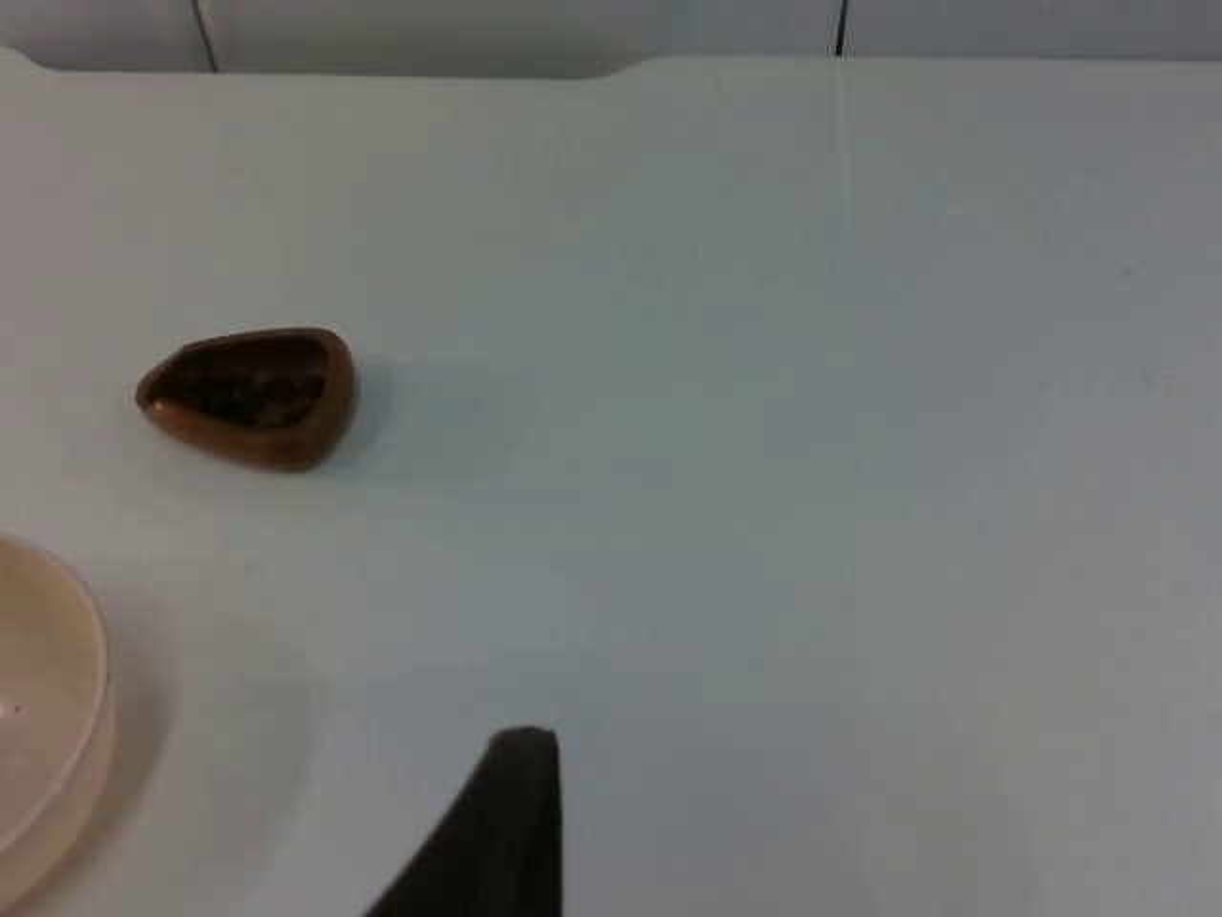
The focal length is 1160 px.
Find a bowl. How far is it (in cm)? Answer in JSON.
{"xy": [58, 698], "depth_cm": 43.5}
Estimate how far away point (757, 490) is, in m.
0.50
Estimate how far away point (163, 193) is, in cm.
65.0
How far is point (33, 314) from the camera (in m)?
0.59
